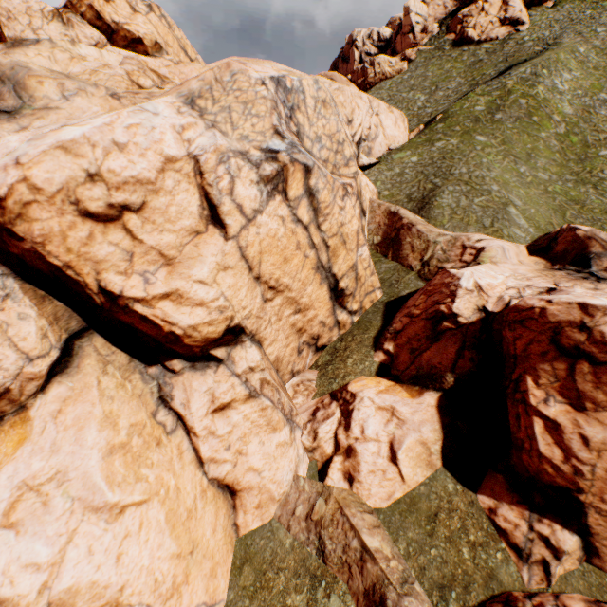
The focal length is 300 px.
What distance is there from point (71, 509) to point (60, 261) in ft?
26.0

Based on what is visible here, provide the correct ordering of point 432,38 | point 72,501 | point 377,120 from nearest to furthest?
point 72,501
point 377,120
point 432,38

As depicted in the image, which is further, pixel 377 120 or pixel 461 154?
pixel 377 120

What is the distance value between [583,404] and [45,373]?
19.1 meters

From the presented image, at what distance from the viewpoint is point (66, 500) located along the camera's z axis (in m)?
9.58

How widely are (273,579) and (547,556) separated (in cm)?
942

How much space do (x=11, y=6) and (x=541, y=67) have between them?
55282mm

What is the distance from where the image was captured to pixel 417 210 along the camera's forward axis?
27.1 metres

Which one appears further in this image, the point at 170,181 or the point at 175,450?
the point at 175,450

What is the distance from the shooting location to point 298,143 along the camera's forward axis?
14586mm

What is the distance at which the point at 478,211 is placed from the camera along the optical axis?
82.1 ft

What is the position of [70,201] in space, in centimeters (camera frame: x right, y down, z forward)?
(-730, -320, 952)

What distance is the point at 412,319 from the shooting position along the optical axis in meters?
18.0

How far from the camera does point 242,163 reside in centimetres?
1264

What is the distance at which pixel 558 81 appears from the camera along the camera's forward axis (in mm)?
37719

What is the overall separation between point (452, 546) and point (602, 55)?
6541 cm

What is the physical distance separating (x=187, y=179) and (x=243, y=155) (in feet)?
9.47

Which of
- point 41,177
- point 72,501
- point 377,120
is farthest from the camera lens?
point 377,120

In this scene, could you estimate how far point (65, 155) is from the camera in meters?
9.18

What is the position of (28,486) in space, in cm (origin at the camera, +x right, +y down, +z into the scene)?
(-852, 566, 941)

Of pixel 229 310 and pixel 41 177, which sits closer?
pixel 41 177

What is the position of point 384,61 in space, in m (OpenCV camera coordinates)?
(18.17, -54.29, 68.00)

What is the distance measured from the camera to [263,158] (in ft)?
43.4
